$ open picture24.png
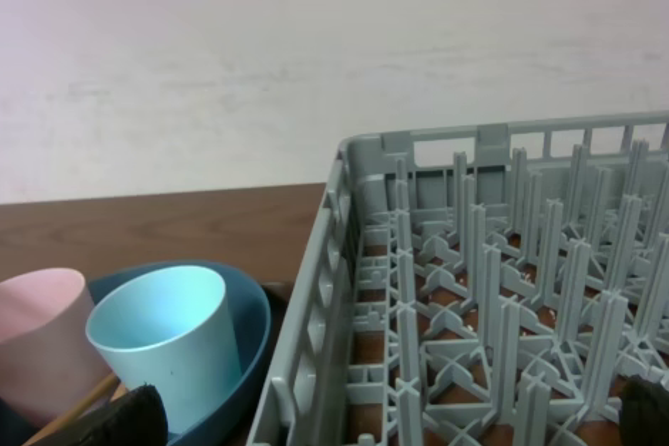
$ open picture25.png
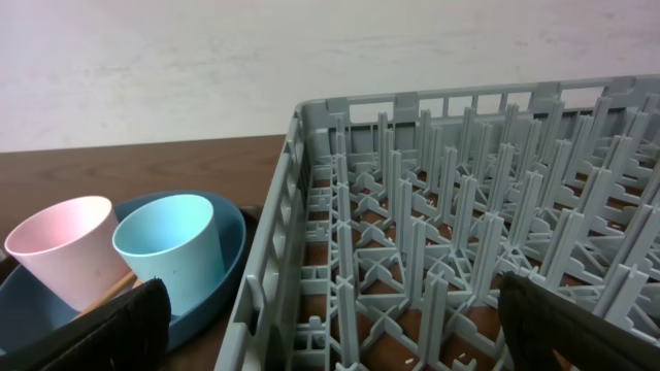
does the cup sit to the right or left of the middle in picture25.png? left
